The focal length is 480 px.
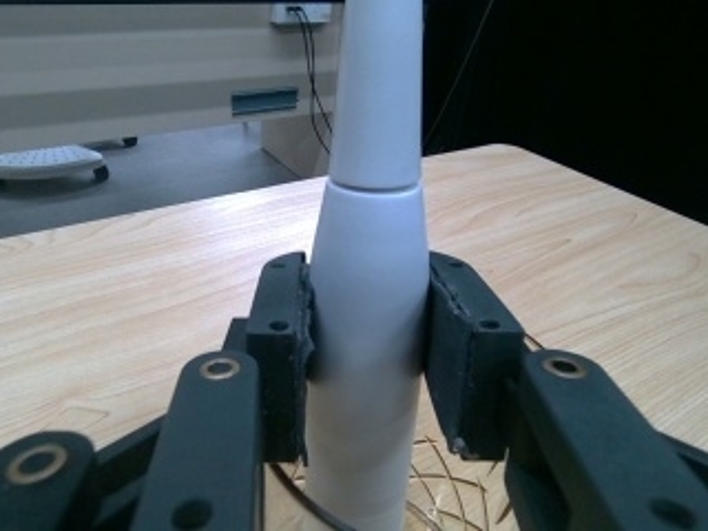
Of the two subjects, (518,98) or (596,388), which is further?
(518,98)

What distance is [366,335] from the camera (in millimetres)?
92

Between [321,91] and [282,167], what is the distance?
44.6 cm

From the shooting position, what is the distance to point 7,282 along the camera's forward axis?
27.7cm

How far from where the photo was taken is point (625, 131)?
1.16 metres

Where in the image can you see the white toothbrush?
(370, 321)

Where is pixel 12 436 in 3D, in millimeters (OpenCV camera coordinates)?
(-148, 74, 194)

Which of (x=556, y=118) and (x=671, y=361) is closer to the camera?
(x=671, y=361)

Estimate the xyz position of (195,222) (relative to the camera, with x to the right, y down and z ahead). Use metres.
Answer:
(-0.121, -0.033, 0.357)

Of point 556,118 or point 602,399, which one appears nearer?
point 602,399

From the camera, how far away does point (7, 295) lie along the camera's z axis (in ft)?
0.88

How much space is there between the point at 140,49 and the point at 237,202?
0.95m

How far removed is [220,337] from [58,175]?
155.1cm

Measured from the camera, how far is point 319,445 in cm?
10.6

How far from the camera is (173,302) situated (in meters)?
0.28

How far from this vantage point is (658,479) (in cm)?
5.3

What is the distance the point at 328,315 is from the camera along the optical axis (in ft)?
0.31

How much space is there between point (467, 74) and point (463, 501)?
126.4cm
